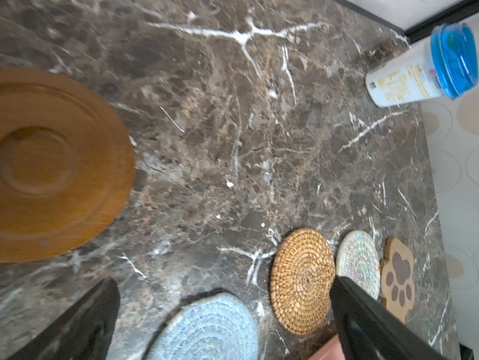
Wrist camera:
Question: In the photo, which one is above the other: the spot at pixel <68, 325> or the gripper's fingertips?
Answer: the gripper's fingertips

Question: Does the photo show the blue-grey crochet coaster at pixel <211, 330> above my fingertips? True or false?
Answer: false

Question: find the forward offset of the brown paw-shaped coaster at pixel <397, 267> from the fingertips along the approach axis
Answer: around 18.4 centimeters

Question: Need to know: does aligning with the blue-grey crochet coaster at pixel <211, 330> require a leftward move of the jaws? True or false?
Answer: true

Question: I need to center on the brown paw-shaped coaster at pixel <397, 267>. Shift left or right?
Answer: right

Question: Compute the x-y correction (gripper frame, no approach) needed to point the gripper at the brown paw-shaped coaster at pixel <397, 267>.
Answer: right 28.4 centimeters, then down 20.8 centimeters

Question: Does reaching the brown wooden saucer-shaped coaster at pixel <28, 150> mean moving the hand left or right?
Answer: left

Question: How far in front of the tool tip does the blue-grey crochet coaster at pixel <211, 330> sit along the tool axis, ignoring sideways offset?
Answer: around 4.2 centimeters

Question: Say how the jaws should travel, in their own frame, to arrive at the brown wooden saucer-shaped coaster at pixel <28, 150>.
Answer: left 12.1 centimeters, then up 3.7 centimeters, then forward 6.0 centimeters

